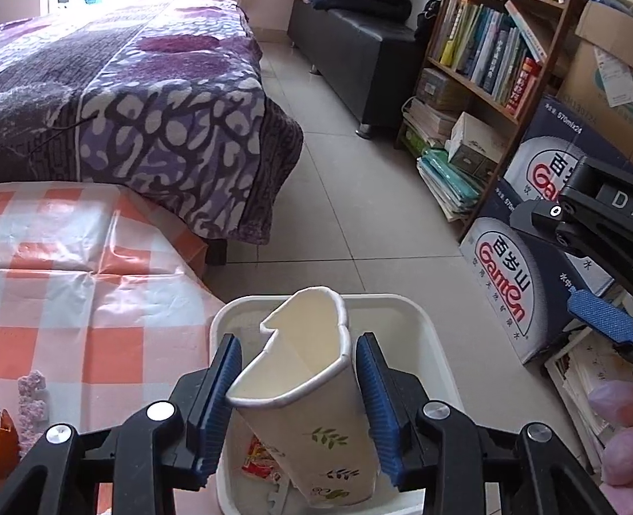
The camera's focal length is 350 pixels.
In the comparison between the surface at (531, 168) and the surface at (404, 447), the closer to the camera is the surface at (404, 447).
The distance from the camera to the surface at (204, 279) is 64.6 centimeters.
Of the surface at (265, 105) and the surface at (234, 4), the lower depth value goes to the surface at (265, 105).
